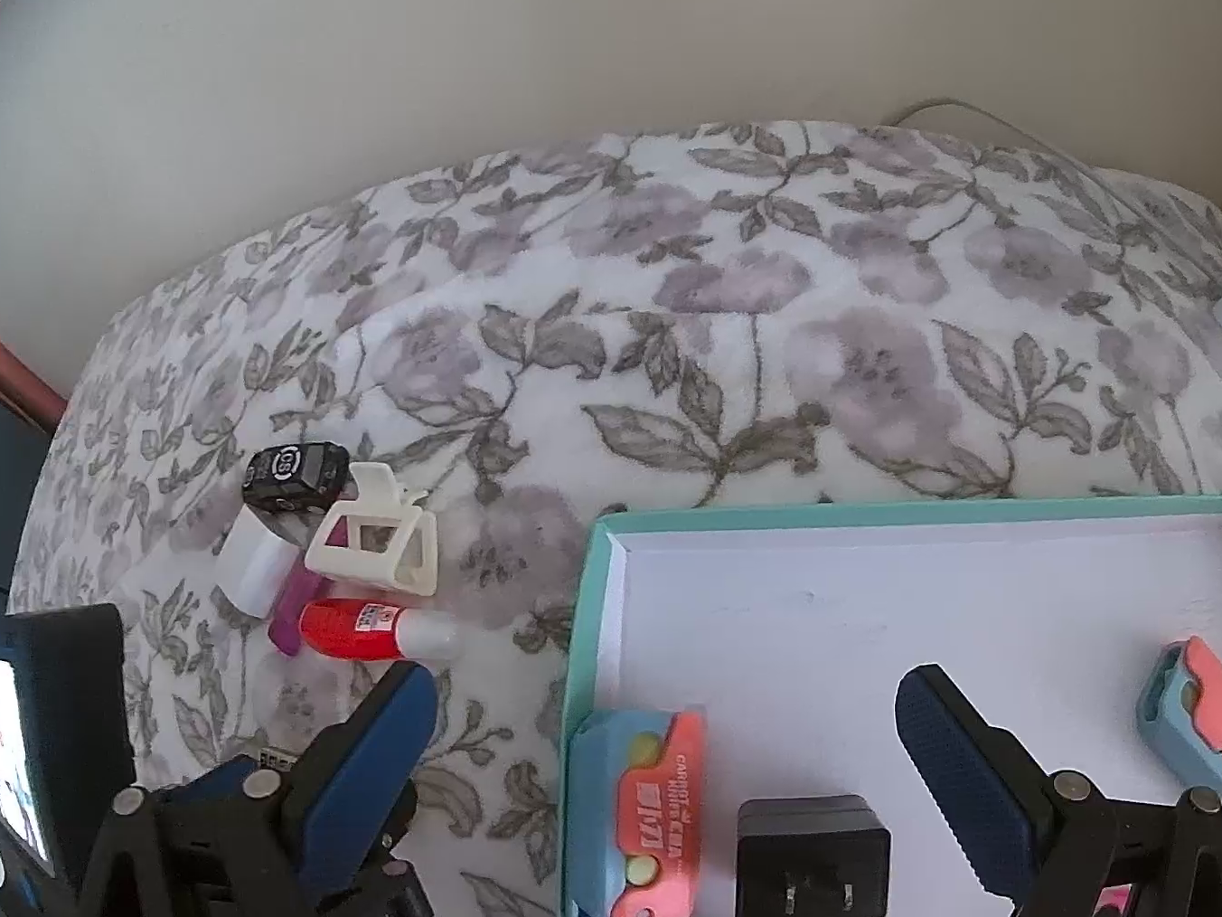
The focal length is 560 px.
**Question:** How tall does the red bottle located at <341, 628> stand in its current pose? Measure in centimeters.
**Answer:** 2.0 cm

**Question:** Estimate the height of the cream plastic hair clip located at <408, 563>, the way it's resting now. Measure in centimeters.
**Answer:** 2.8 cm

